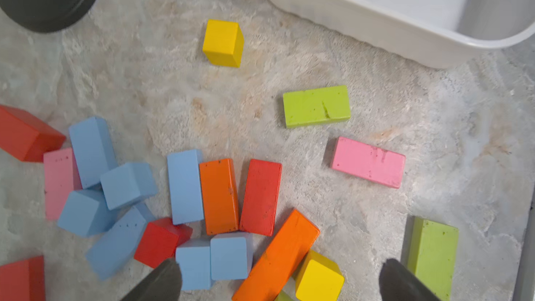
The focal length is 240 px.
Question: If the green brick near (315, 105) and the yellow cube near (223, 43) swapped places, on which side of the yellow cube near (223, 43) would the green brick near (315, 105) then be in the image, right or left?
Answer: left

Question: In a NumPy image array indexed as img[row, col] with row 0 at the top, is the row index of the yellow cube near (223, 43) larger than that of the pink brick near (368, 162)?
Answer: no

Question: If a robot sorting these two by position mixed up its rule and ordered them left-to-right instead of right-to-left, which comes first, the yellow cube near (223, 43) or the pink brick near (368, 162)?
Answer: the yellow cube

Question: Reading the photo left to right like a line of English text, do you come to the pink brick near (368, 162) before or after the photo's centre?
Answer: after

